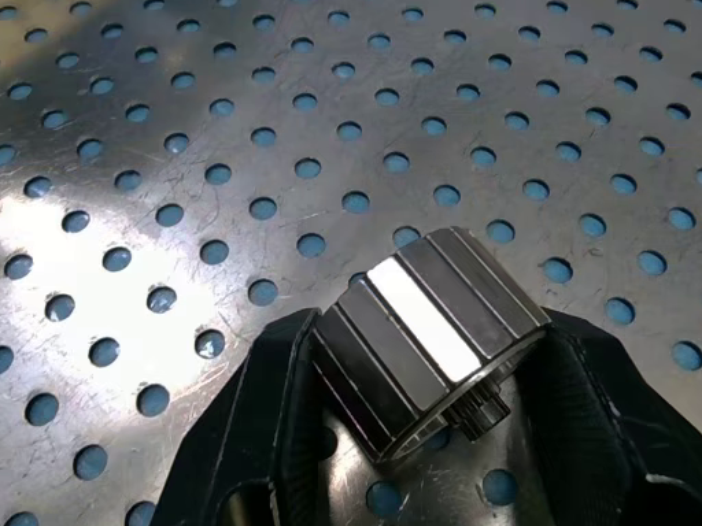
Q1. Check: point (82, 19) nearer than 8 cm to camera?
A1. Nope

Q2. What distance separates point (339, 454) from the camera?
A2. Roughly 9.5 cm

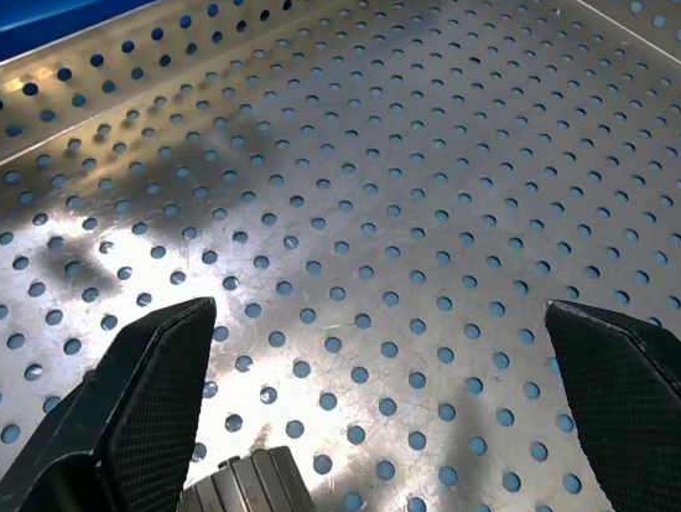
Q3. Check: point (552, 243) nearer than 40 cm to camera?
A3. Yep

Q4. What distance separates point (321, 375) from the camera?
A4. Roughly 17.2 cm

